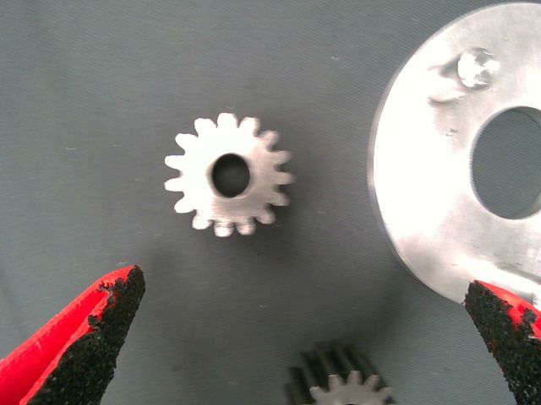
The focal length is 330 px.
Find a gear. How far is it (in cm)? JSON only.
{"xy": [228, 138], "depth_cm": 11.3}
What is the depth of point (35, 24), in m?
0.12
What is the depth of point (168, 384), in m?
0.14
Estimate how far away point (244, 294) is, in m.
0.14
